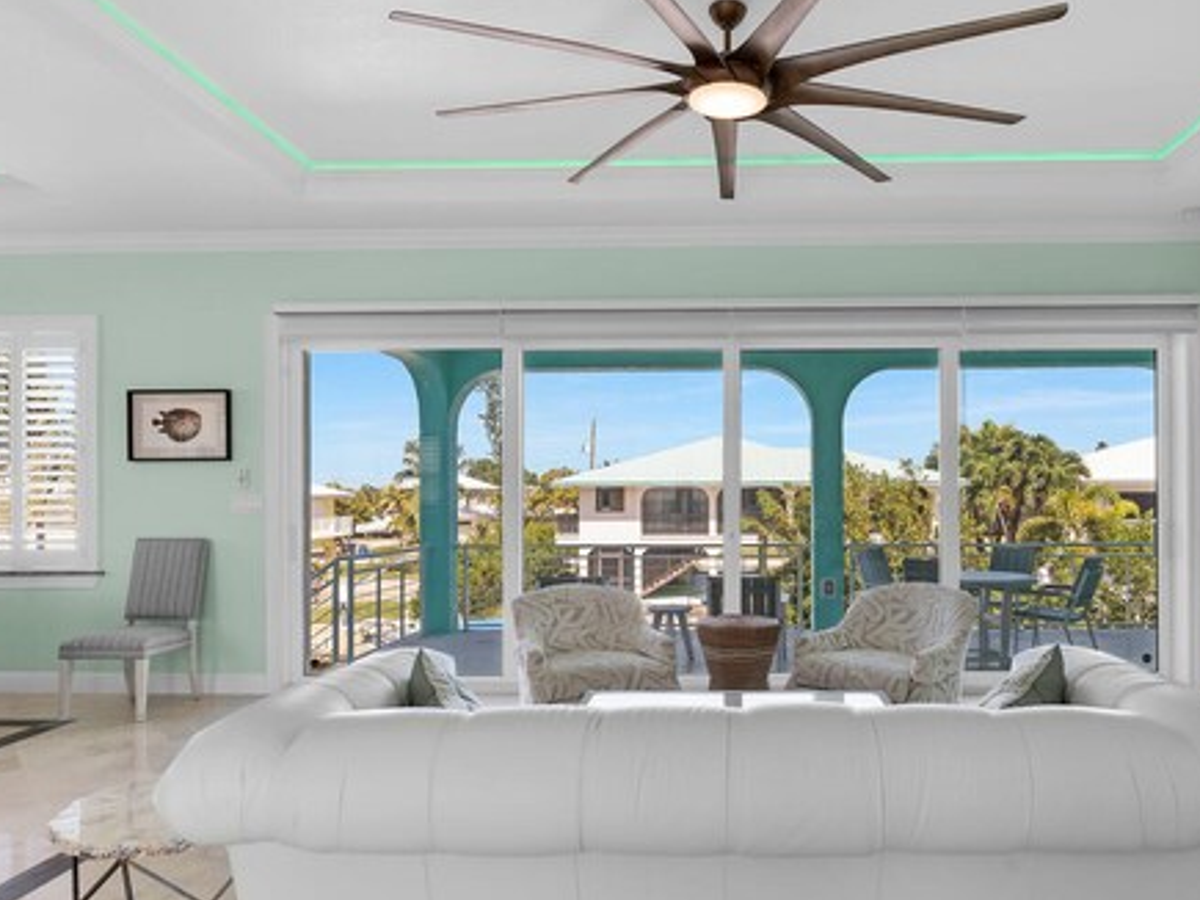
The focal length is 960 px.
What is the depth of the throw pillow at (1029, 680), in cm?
233.0
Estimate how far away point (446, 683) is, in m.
2.38
